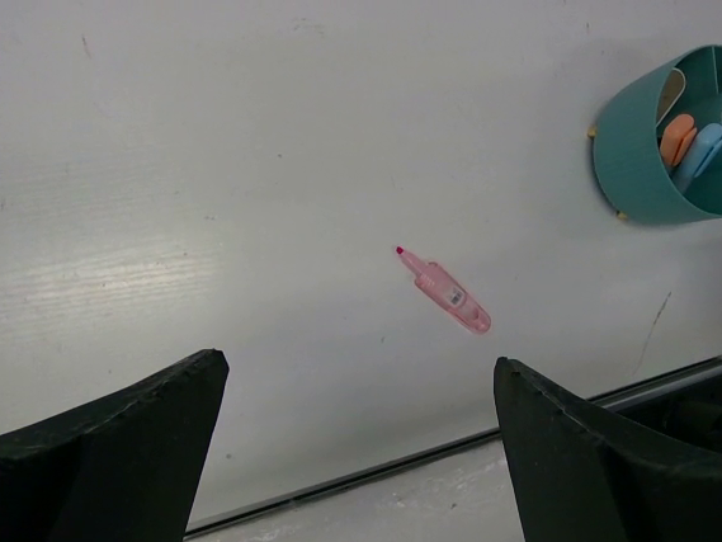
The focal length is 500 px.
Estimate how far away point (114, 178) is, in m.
0.378
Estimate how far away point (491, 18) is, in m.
0.468
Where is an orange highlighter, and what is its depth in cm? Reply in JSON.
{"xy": [679, 132], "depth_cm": 38.8}
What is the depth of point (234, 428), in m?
0.410
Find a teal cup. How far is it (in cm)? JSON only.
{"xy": [632, 174], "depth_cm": 44.4}
